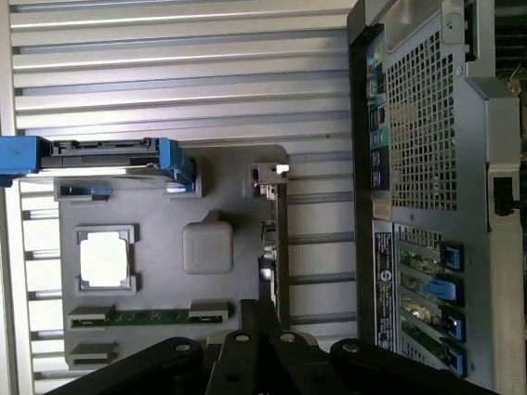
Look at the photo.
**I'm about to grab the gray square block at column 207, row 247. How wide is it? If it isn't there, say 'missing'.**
2.8 cm

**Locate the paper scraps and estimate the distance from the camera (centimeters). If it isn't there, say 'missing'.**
missing

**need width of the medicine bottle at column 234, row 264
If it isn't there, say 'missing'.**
missing

